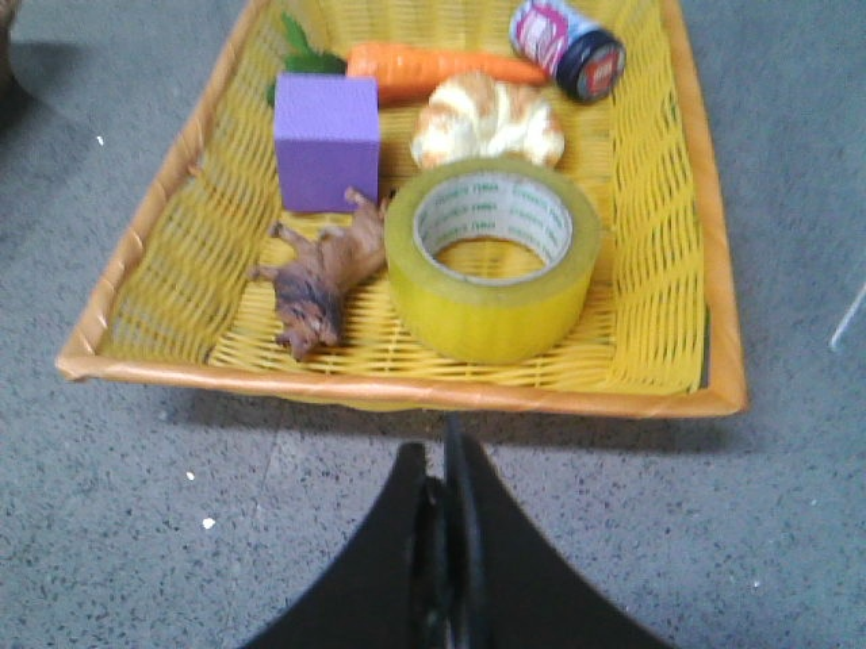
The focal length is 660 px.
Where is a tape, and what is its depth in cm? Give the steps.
Position in the image: (474, 318)
Edges: (387, 260), (594, 260)
Apparent span = 594 - 387 = 207 px
Actual span ≈ 10.1 cm
Distance = focal length * actual span / apparent span = 660 * 10.1 / 207 = 32.2 cm
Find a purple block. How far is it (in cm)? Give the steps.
Position in the image: (326, 114)
Edges: (326, 75), (326, 210)
Apparent span = 210 - 75 = 135 px
Actual span ≈ 8.2 cm
Distance = focal length * actual span / apparent span = 660 * 8.2 / 135 = 40.1 cm
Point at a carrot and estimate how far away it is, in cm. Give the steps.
Position in the image: (407, 70)
Edges: (347, 73), (545, 73)
Apparent span = 545 - 347 = 198 px
Actual span ≈ 14.1 cm
Distance = focal length * actual span / apparent span = 660 * 14.1 / 198 = 47.0 cm
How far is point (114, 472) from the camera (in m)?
0.327
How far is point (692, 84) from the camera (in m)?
0.387
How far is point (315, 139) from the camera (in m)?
0.378
